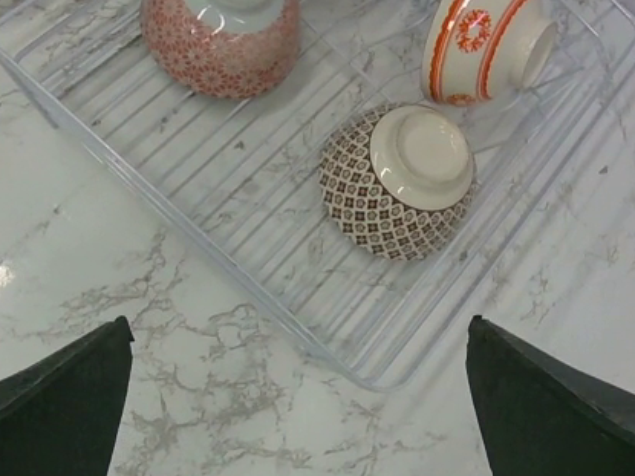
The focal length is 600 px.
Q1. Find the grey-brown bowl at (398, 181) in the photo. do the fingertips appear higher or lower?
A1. Lower

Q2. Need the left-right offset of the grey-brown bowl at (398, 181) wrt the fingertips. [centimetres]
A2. Right by 6.3 centimetres

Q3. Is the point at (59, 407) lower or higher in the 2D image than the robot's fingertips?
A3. Lower

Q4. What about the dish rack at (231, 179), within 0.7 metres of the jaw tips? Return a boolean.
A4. True

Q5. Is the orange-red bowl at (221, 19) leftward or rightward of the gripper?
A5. Left

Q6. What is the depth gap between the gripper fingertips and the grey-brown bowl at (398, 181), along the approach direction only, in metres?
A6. 0.201 metres

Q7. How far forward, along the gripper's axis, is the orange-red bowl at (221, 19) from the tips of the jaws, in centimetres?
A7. 27.9 centimetres

